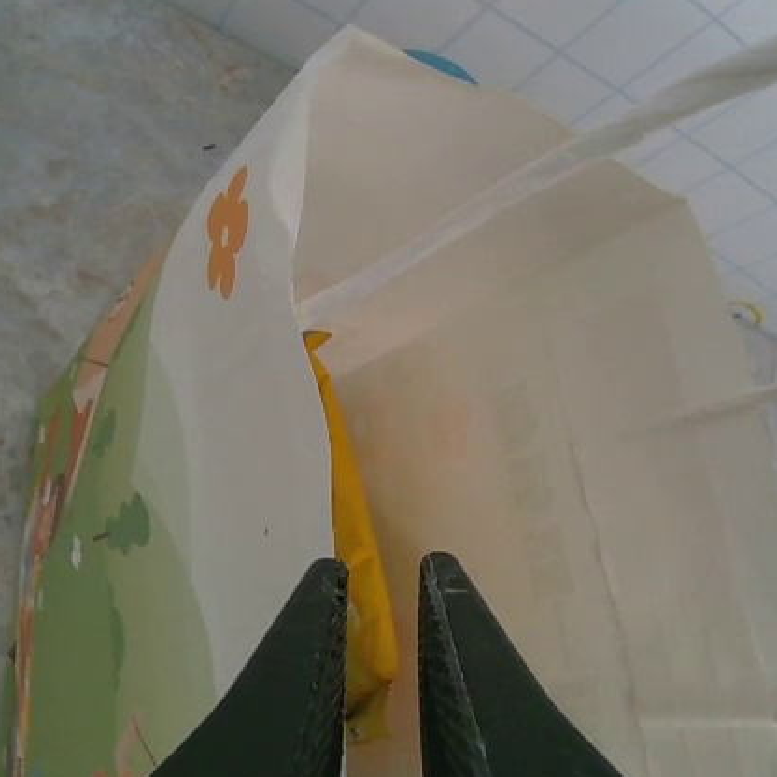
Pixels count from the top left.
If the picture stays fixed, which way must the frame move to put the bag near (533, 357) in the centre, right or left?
right

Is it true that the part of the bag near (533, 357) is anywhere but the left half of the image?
yes

